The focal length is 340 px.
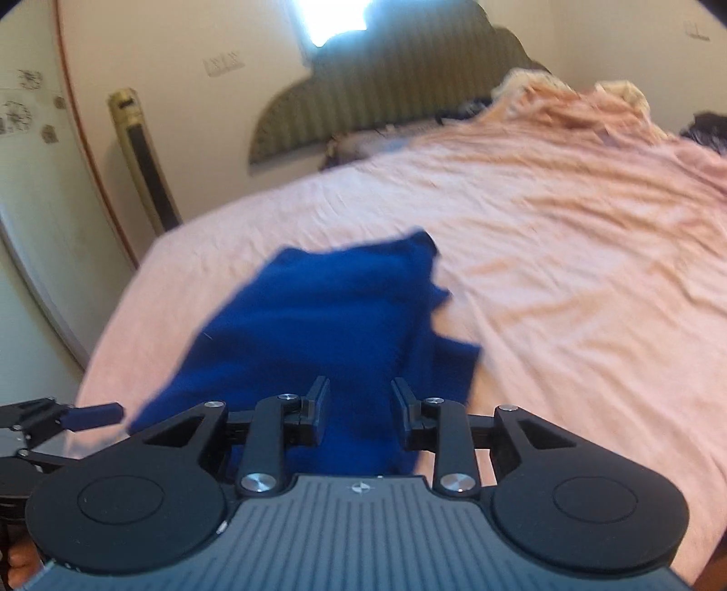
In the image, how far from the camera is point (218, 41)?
3.609ft

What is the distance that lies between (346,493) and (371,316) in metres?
0.222

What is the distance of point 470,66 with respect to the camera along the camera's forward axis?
1504 millimetres

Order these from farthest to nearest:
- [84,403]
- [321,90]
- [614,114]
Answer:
[321,90] → [614,114] → [84,403]

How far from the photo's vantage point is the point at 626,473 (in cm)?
4.8

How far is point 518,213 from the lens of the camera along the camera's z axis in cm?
42.2

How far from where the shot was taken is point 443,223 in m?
0.435

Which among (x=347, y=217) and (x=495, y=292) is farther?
(x=347, y=217)

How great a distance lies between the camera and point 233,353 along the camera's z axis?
262mm

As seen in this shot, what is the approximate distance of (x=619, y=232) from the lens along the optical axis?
12.98 inches

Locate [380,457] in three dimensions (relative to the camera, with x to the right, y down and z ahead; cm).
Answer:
(1.0, 8.6, 17.7)

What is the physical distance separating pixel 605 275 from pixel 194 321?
0.458 meters

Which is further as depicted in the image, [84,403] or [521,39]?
[521,39]

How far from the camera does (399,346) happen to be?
235mm

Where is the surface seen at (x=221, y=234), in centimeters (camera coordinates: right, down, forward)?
(-27.1, -13.3, 59.9)

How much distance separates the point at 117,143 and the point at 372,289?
1.612 m

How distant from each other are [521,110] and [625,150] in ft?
1.192

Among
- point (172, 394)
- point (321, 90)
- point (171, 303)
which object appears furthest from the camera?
point (321, 90)

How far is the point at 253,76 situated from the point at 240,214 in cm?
107.3

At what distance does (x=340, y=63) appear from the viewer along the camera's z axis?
1317mm

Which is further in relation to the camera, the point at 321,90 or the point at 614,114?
the point at 321,90

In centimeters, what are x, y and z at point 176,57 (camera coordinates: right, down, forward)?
(-85.5, -113.2, 105.6)

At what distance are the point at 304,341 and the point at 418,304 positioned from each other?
9.4 cm
